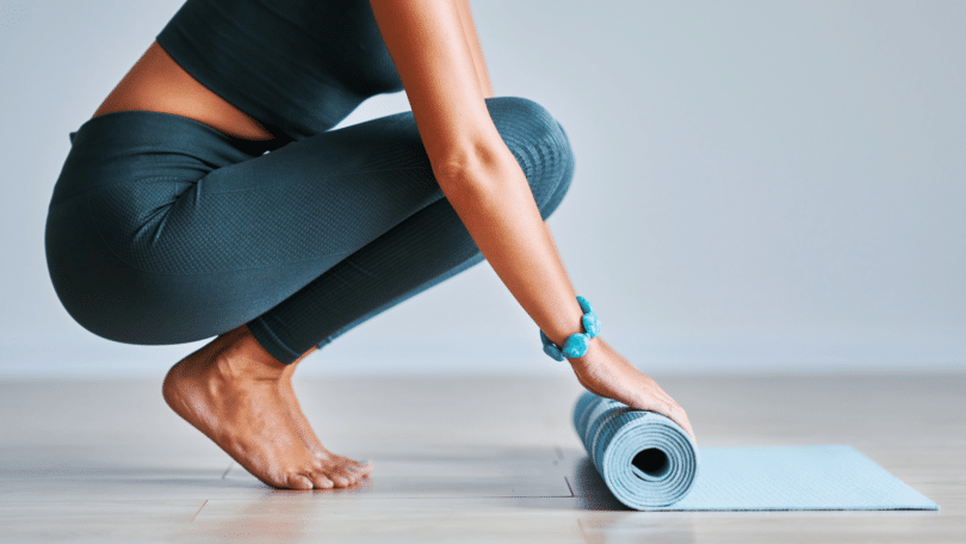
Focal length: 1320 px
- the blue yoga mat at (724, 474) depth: 153cm
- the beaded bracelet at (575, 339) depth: 133cm
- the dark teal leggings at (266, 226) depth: 139cm
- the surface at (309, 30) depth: 142cm
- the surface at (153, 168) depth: 141cm
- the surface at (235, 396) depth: 151cm
